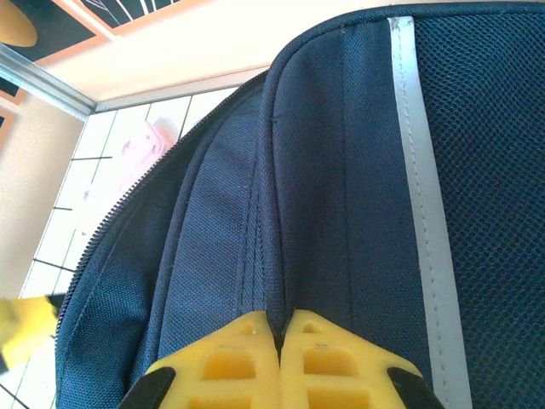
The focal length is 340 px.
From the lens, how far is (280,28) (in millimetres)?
391

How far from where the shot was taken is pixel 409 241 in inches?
5.17

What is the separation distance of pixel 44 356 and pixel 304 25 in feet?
1.93

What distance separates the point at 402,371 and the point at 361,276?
6.8 centimetres

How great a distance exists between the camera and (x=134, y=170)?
53.6 cm

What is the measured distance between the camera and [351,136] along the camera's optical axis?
14.6 centimetres

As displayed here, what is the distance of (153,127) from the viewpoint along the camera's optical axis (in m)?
0.55

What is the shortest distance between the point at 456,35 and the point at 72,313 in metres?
0.20

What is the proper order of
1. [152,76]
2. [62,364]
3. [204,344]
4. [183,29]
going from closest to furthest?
[204,344] < [62,364] < [183,29] < [152,76]

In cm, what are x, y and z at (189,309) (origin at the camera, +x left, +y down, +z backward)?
(3.0, 3.7, -12.3)

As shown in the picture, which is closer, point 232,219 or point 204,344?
point 204,344

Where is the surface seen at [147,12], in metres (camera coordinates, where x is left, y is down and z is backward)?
(0.161, -0.252, -0.430)

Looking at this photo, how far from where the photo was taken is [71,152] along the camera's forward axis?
2.283ft

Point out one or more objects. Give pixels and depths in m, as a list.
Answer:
- pink case (145, 150): 0.537 m

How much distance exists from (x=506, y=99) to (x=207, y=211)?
5.40 inches

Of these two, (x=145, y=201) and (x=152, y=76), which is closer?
(x=145, y=201)

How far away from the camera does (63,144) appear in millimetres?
688

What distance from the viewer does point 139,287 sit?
5.13 inches
